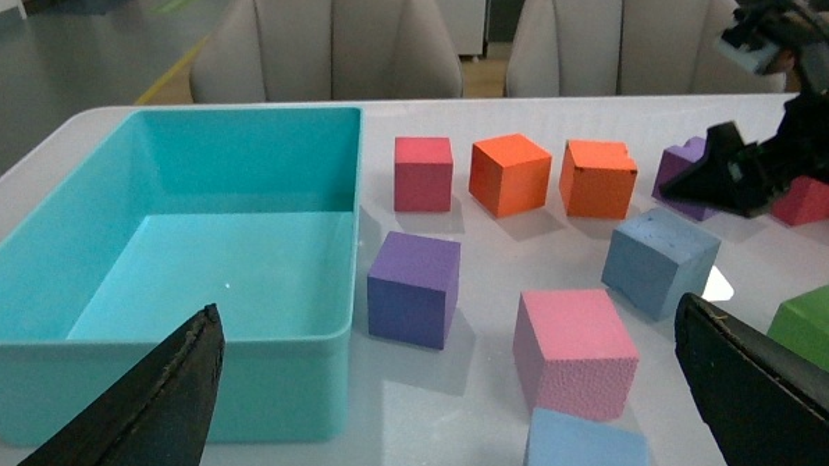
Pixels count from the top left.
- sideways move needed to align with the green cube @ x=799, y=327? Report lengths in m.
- 0.266 m right.
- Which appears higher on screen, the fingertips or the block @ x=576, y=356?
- The fingertips.
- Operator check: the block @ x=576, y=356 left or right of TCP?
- Right.
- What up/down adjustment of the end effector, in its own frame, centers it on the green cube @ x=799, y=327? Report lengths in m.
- 0.195 m down.
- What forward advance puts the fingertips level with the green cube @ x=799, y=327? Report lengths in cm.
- About 18.9 cm.
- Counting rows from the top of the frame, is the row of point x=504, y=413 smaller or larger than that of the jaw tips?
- Larger.
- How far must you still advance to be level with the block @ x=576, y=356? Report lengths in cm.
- About 15.8 cm.
